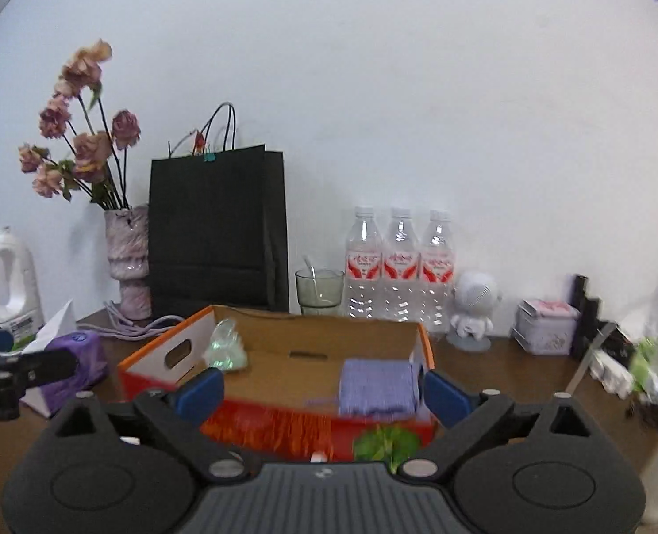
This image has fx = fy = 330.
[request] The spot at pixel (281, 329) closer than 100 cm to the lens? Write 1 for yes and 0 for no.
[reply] 1
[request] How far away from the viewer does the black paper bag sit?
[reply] 52.0 cm
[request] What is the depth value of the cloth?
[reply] 38.6 cm
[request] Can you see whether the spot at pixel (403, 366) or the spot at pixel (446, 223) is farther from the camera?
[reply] The spot at pixel (446, 223)
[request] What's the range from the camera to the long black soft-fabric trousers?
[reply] Long black soft-fabric trousers not found
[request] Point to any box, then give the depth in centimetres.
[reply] (275, 422), 25.6 cm
